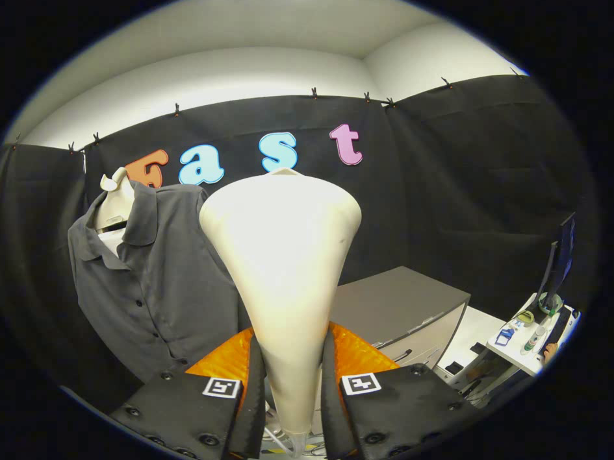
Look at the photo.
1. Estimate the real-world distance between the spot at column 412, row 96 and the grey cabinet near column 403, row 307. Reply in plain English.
I get 143.5 cm.
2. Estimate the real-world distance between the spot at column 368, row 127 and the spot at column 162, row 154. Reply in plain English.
I get 120.2 cm.
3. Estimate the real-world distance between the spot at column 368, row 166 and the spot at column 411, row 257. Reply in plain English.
I get 71.1 cm.
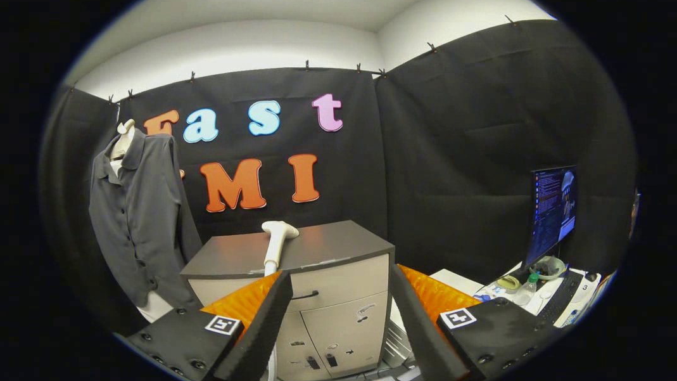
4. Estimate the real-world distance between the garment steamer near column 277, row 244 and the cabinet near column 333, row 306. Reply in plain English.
I get 25.6 cm.
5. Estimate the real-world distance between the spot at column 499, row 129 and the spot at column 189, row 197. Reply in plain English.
I get 179.2 cm.
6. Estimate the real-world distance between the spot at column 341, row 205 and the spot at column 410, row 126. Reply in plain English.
I get 76.7 cm.
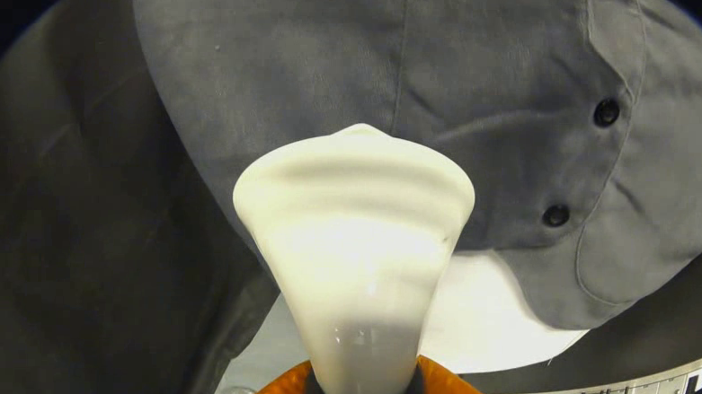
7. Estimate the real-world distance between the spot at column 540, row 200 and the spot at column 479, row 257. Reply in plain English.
I get 6.5 cm.
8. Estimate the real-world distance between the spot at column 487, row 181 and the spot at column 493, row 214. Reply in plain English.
I get 2.4 cm.
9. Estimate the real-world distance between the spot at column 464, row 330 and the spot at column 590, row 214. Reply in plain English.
I get 14.4 cm.
